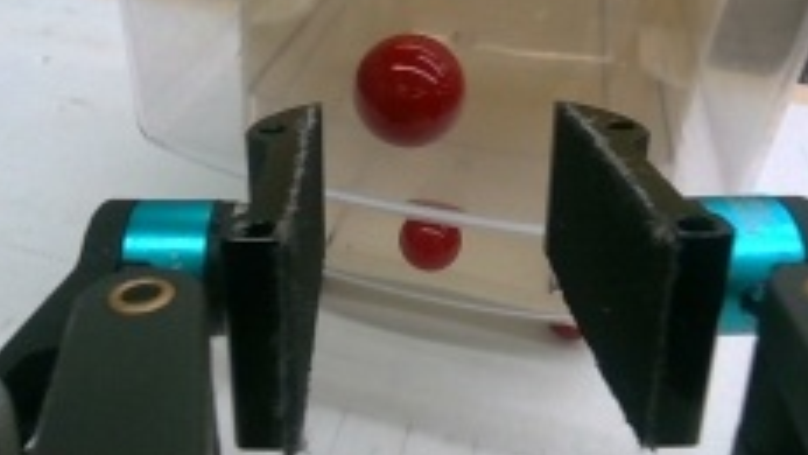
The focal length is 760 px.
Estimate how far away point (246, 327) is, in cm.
7.5
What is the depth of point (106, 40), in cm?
43.3
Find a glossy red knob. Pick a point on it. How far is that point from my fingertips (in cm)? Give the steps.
Where the fingertips would meet: pixel (419, 183), depth ≈ 11.2 cm
Glossy red knob: pixel (407, 75), depth ≈ 13.4 cm
Ahead = object depth - fingertip depth = 13.4 - 11.2 = 2.2 cm
Right of the fingertips ≈ 0.0 cm
Down from the fingertips ≈ -1.8 cm
Total distance = √(ahead² + right² + down²) = √(2.2² + 0.0² + (-1.8)²) = 2.8 cm
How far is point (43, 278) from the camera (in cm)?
26.6
